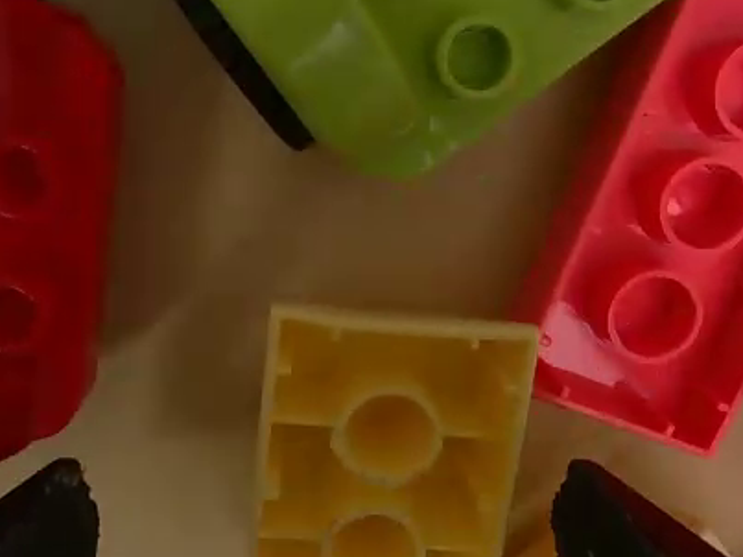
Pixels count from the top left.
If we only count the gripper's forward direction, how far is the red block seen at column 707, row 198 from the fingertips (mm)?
~23 mm

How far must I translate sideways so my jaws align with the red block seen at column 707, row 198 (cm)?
5.4 cm to the right

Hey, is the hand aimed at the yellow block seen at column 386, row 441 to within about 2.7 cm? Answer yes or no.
yes

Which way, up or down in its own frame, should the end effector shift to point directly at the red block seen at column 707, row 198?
up

